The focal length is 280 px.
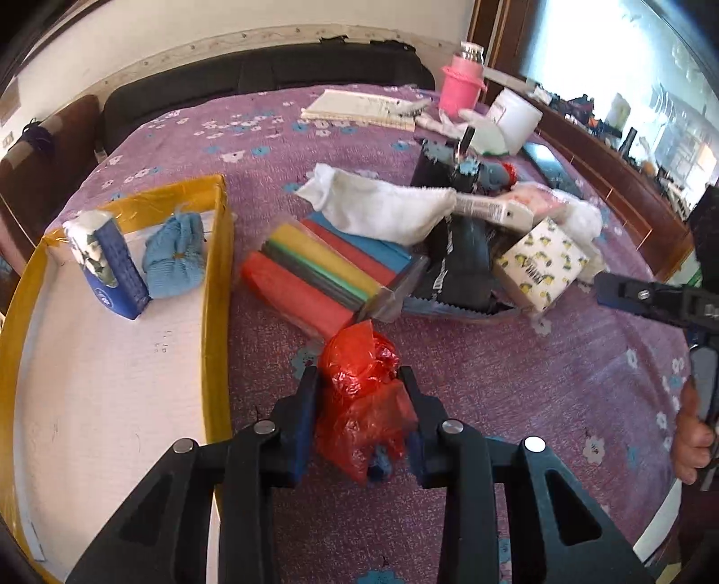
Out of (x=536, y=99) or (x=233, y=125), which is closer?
(x=233, y=125)

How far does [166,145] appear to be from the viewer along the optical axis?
12.41 inches

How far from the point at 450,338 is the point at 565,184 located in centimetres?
40.5

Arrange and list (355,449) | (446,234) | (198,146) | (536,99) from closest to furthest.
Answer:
1. (355,449)
2. (446,234)
3. (198,146)
4. (536,99)

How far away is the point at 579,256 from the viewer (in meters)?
0.167

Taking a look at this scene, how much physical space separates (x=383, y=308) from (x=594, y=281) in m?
0.259

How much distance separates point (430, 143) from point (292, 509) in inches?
11.58

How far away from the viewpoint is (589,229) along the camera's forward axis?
215mm

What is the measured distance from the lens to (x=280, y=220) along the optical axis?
21.5cm

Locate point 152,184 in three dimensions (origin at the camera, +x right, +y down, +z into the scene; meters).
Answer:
(-0.250, -0.143, 0.244)

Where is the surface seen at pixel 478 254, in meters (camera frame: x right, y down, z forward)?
(0.072, -0.029, 0.153)

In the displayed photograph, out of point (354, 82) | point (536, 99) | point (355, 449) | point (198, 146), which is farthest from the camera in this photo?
point (354, 82)

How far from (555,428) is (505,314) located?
9.0cm

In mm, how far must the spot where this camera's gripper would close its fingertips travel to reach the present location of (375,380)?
31

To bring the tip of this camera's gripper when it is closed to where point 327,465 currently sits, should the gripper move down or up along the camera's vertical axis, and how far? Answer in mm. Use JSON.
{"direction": "down", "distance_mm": 45}

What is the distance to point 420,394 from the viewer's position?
9.4 cm

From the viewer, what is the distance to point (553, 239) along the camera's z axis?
177 millimetres

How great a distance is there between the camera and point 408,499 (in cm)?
11.0

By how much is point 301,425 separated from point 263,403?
65 millimetres

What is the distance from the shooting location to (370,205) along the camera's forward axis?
16.6 cm

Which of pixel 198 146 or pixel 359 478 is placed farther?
pixel 198 146

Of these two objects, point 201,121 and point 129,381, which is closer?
point 129,381

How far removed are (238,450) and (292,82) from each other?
4.939 ft

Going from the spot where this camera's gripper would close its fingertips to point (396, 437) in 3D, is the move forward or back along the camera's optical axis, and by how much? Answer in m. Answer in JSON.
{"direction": "back", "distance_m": 0.041}

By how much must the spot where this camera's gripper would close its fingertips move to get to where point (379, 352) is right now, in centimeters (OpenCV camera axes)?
(0.9, -1.4, -2.0)

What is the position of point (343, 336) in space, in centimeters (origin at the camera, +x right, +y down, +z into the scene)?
(-0.6, 1.5, 11.6)

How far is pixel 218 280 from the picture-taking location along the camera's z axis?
141 millimetres
